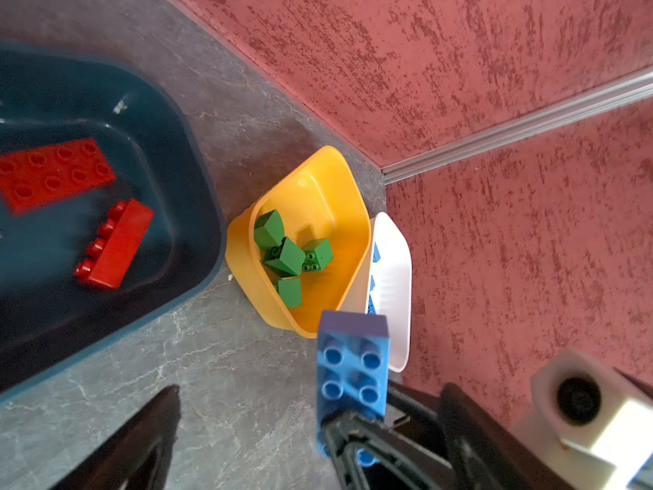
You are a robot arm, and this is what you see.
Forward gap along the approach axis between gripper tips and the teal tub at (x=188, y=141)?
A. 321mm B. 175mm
B. 175mm
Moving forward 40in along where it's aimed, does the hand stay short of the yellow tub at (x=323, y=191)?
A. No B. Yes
A. No
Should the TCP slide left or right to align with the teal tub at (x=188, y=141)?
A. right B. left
B. left
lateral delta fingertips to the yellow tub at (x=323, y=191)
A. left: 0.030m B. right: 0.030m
B. right: 0.030m
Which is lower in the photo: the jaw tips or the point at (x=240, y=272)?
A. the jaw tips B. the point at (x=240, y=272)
A. the jaw tips
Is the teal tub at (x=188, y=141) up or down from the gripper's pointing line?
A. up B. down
A. up
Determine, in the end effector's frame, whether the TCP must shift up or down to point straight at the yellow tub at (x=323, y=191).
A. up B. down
B. down
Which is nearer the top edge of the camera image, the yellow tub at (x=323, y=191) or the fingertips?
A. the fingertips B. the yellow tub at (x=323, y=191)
B. the yellow tub at (x=323, y=191)
